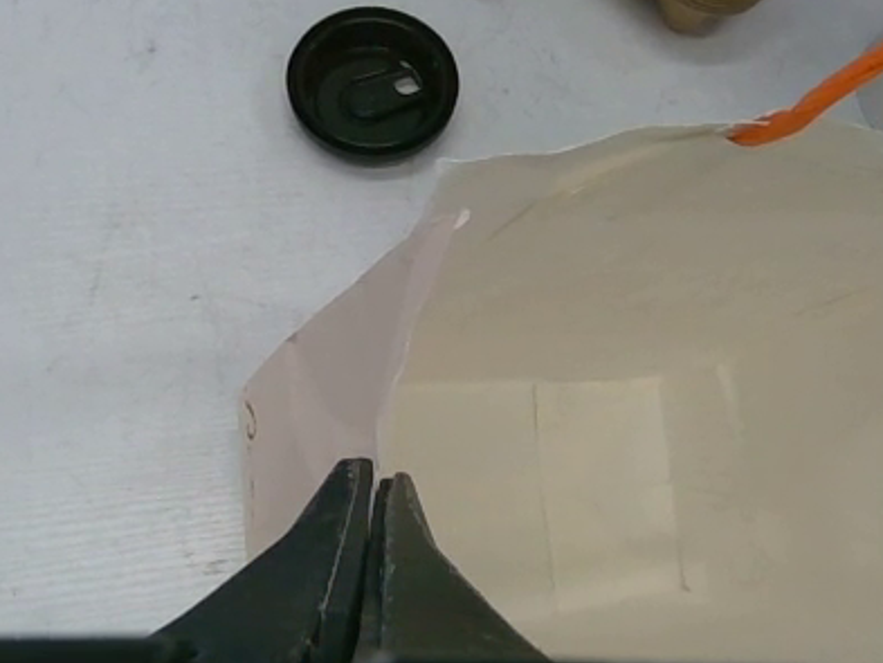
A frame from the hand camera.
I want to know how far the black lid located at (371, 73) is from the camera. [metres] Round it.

0.48 m

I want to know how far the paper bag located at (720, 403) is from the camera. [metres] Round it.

0.38 m

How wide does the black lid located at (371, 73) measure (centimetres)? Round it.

9 cm

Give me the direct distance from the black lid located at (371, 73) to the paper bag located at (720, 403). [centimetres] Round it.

26 cm

